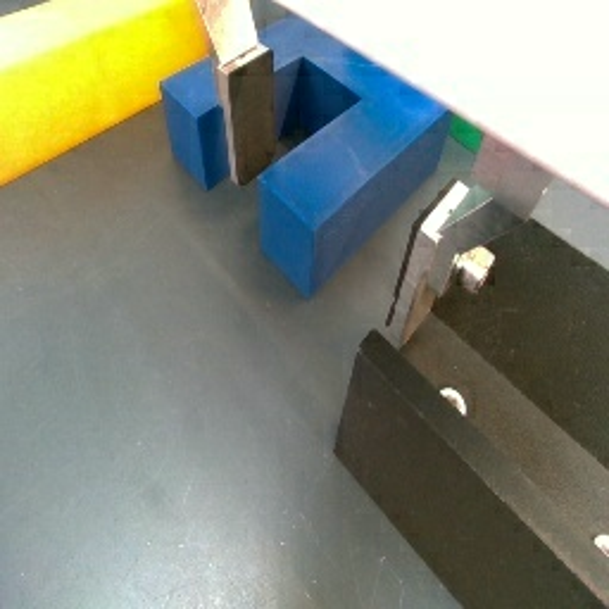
A straight line from the surface at <605, 317> to the surface at <229, 422> would be 13 cm long.
Checking the surface at <457, 198> against the surface at <336, 172>, the one with less depth is the surface at <457, 198>.
The surface at <391, 543> is at a depth of 11 cm.
In camera coordinates, the surface at <32, 220> has a depth of 17 cm.
